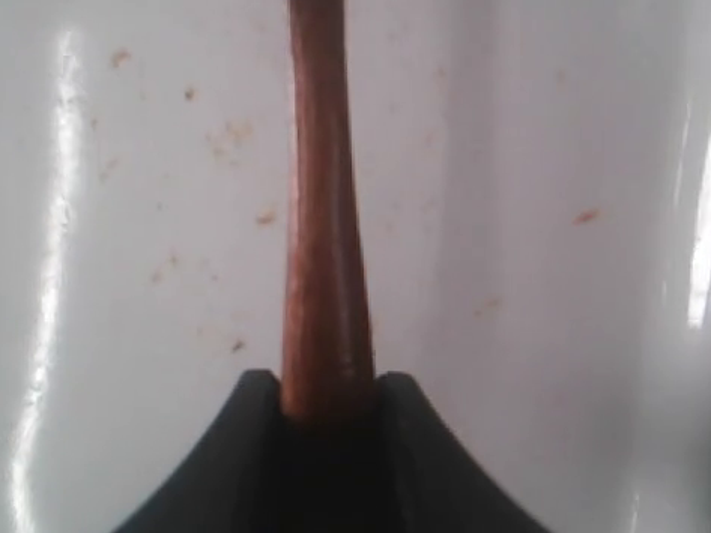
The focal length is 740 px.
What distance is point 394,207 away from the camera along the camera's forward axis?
14.8 cm

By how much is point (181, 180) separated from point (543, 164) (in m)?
0.073

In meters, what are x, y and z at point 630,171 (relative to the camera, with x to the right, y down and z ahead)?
(0.054, -0.019, 0.148)

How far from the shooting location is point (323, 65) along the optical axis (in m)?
0.109

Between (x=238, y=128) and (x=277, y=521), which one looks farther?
(x=238, y=128)

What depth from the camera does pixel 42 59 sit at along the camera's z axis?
0.490 ft

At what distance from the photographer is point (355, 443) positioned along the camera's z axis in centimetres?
10.4

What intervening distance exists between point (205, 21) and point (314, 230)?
6.6cm

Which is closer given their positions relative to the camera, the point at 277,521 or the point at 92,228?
the point at 277,521

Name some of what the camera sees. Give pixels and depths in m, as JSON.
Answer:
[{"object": "spoon", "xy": [326, 174], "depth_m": 0.107}]

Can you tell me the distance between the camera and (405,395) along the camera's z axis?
0.110 metres

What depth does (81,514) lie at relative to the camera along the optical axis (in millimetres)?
152

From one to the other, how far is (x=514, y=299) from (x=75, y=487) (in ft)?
0.321

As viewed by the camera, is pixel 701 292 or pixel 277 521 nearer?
pixel 277 521

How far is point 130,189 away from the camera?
0.150 m

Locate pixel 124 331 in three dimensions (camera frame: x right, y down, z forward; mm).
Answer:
(-48, 13, 151)

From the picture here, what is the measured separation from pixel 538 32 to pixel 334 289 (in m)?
0.076

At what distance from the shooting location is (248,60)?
148mm
